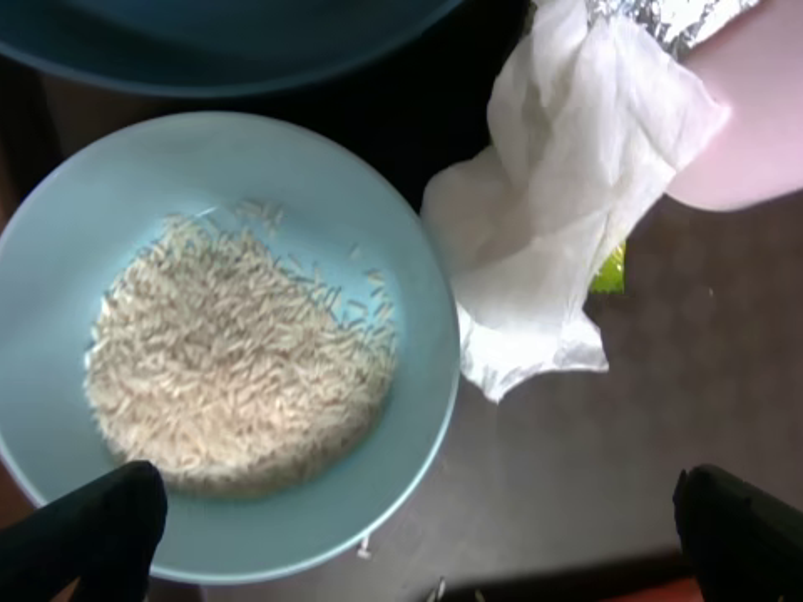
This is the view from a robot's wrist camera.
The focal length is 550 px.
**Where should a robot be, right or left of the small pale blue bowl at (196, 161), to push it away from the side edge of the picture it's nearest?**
Left.

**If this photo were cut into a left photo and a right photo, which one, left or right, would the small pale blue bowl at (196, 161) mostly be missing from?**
Right.

